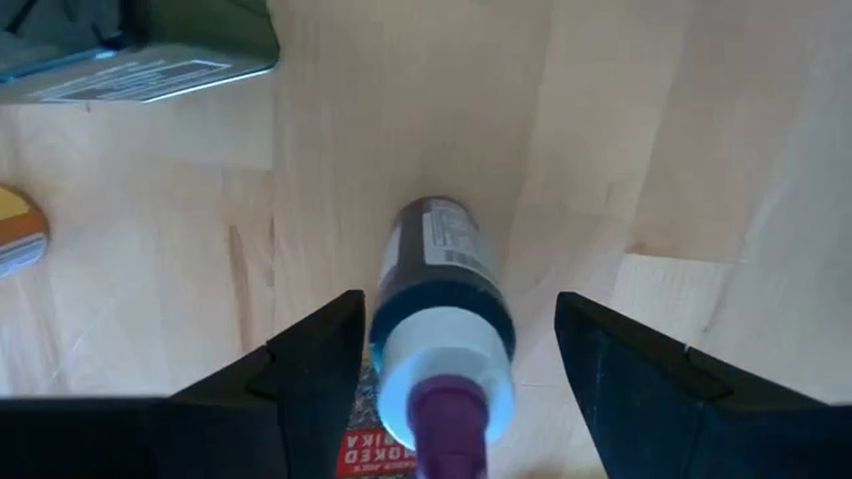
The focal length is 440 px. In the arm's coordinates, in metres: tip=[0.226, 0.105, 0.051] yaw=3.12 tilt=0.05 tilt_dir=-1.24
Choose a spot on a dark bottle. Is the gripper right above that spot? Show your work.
Dark bottle: at (433, 260)
Going straight down, the gripper lands at: (467, 311)
Offset right in the picture ≈ -0.008 m
Offset up in the picture ≈ 0.014 m
Picture right, in the arm's axes = (cos(yaw), sin(yaw)) = (cos(3.12), sin(3.12)) = (-1.000, 0.022)
Picture up, in the arm's axes = (-sin(yaw), cos(yaw)) = (-0.022, -1.000)
Move = offset right * picture right + offset up * picture up = -0.008 * (-1.000, 0.022) + 0.014 * (-0.022, -1.000) = (0.008, -0.014) m
Target = tip + move = (0.226, 0.105) + (0.008, -0.014) = (0.234, 0.091) m
Distance to move = sqrt(0.008^2 + (-0.014)^2) = 0.016 m
Lined up (within 0.02 m)? 0.016 < 0.02, so yes
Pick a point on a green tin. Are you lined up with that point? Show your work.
Green tin: at (135, 55)
Going straight down, the gripper lands at: (467, 311)
Offset right in the picture ≈ -0.067 m
Offset up in the picture ≈ 0.060 m
Picture right, in the arm's axes = (cos(yaw), sin(yaw)) = (cos(3.12), sin(3.12)) = (-1.000, 0.022)
Picture up, in the arm's axes = (-sin(yaw), cos(yaw)) = (-0.022, -1.000)
Move = offset right * picture right + offset up * picture up = -0.067 * (-1.000, 0.022) + 0.060 * (-0.022, -1.000) = (0.066, -0.061) m
Target = tip + move = (0.226, 0.105) + (0.066, -0.061) = (0.292, 0.044) m
Distance to move = sqrt(0.066^2 + (-0.061)^2) = 0.090 m
Lined up (within 0.02 m)? 0.090 >= 0.02, so no
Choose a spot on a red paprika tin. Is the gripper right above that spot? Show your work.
Red paprika tin: at (366, 446)
Going straight down, the gripper lands at: (467, 311)
Offset right in the picture ≈ -0.030 m
Offset up in the picture ≈ -0.062 m
Picture right, in the arm's axes = (cos(yaw), sin(yaw)) = (cos(3.12), sin(3.12)) = (-1.000, 0.022)
Picture up, in the arm's axes = (-sin(yaw), cos(yaw)) = (-0.022, -1.000)
Move = offset right * picture right + offset up * picture up = -0.030 * (-1.000, 0.022) + (-0.062) * (-0.022, -1.000) = (0.031, 0.061) m
Target = tip + move = (0.226, 0.105) + (0.031, 0.061) = (0.257, 0.166) m
Distance to move = sqrt(0.031^2 + 0.061^2) = 0.068 m
Lined up (within 0.02 m)? 0.068 >= 0.02, so no
